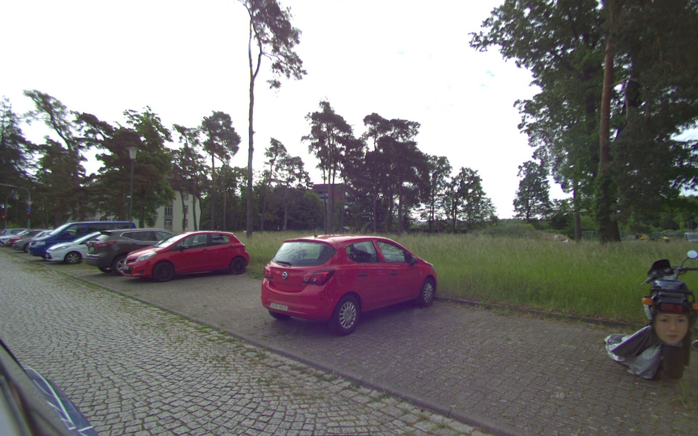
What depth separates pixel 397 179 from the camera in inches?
2382

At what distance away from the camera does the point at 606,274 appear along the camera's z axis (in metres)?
7.19

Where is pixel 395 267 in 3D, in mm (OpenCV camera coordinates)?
(911, 873, 6401)

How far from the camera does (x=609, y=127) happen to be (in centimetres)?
2059

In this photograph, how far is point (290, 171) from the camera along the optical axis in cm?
7909

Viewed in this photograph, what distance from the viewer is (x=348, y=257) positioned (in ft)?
18.5

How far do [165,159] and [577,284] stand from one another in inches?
2273

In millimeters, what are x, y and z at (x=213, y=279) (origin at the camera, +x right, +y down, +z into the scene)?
(-4112, 1936, 11452)

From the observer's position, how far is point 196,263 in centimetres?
1151

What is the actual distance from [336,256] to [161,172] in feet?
185

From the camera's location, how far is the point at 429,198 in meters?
55.6

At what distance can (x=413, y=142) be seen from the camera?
191 feet

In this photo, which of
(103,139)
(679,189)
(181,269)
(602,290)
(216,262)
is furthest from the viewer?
(103,139)

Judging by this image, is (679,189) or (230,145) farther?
(230,145)

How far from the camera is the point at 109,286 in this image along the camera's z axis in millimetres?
9978

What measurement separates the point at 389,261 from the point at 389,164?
56.8m

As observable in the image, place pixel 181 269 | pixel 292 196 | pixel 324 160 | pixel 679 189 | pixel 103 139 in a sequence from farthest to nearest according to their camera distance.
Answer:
pixel 292 196
pixel 324 160
pixel 103 139
pixel 679 189
pixel 181 269

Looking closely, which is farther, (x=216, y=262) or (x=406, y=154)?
(x=406, y=154)

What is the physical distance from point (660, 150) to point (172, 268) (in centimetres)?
2051

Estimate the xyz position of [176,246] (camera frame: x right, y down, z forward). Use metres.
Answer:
(-5.12, 0.88, 11.12)

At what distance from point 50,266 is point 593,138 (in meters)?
29.1

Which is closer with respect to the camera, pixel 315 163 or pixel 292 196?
pixel 315 163

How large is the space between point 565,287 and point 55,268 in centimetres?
1802
